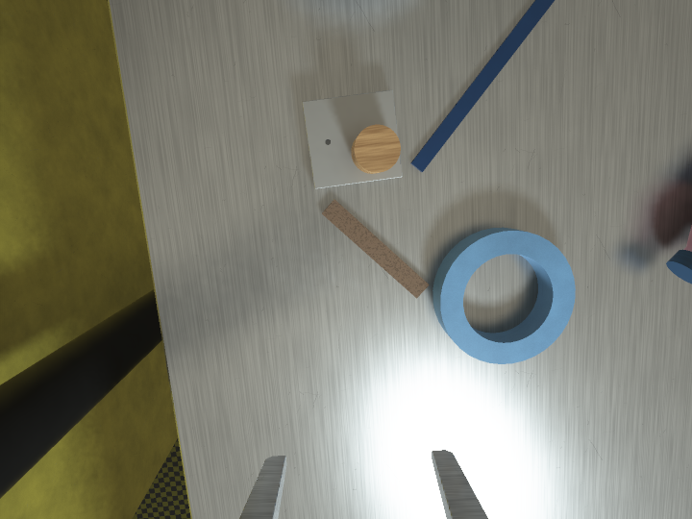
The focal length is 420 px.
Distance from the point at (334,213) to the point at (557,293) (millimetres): 196 mm
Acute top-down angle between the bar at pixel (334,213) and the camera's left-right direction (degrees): 42°
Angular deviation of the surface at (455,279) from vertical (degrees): 90°
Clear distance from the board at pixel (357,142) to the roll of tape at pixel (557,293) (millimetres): 76 mm
